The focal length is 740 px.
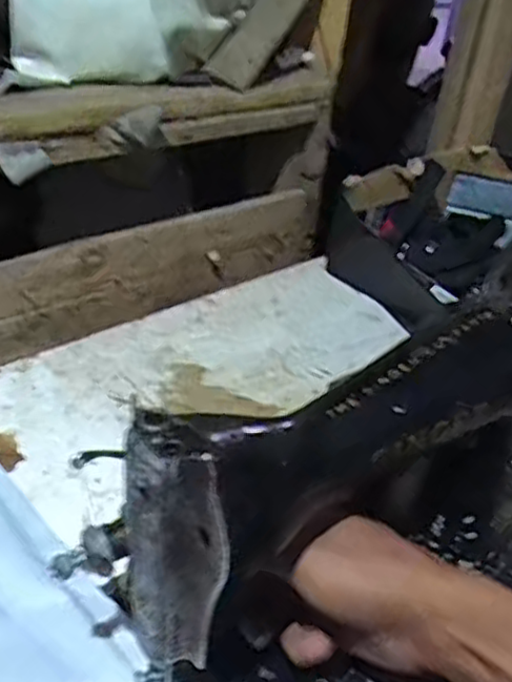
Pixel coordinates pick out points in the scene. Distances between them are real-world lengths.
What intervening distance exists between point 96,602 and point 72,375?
23.2 cm

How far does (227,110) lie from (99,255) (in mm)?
207

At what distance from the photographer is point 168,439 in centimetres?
29.6

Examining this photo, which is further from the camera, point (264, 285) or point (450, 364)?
point (264, 285)

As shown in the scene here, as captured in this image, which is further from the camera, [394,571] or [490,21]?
[490,21]

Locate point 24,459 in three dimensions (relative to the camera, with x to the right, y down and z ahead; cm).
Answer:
(-16.7, 8.7, 54.8)

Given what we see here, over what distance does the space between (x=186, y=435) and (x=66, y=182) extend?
23.40 inches

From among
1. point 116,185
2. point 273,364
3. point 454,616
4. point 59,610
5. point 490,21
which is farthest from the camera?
point 490,21

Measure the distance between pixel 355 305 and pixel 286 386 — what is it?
0.161 meters

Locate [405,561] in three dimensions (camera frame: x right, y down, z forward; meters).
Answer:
(0.074, 0.109, 0.360)

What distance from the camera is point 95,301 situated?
81.9cm

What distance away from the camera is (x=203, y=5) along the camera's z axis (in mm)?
783

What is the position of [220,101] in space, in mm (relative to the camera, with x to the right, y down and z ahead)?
(-37, -254, 801)

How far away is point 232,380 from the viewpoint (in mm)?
637

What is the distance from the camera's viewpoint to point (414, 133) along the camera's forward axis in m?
1.444

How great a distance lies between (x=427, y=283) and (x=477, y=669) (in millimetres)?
393

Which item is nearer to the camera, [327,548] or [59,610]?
[327,548]

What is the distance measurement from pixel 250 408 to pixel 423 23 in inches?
41.18

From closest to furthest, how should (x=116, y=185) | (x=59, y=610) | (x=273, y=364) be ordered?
(x=59, y=610) < (x=273, y=364) < (x=116, y=185)

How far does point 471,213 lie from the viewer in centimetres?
85.6

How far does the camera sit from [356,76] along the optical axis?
3.168 ft

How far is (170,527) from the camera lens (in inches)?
12.21

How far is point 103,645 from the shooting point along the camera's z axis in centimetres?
41.7
